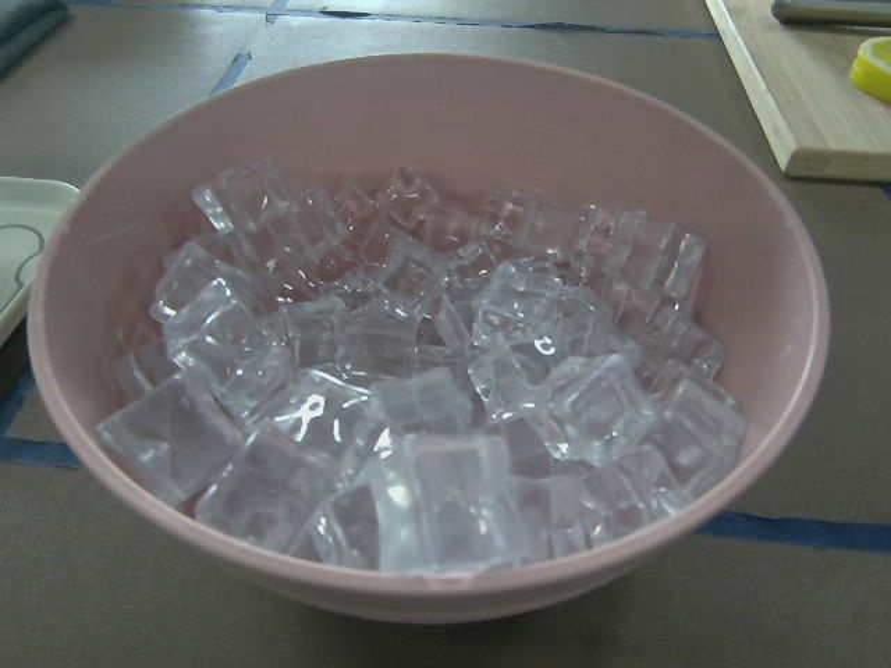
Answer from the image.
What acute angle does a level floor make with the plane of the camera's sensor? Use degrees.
42°
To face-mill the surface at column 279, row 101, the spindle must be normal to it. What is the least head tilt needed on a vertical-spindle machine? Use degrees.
67°
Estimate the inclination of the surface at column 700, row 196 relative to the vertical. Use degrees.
21°
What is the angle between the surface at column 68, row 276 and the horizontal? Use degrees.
81°
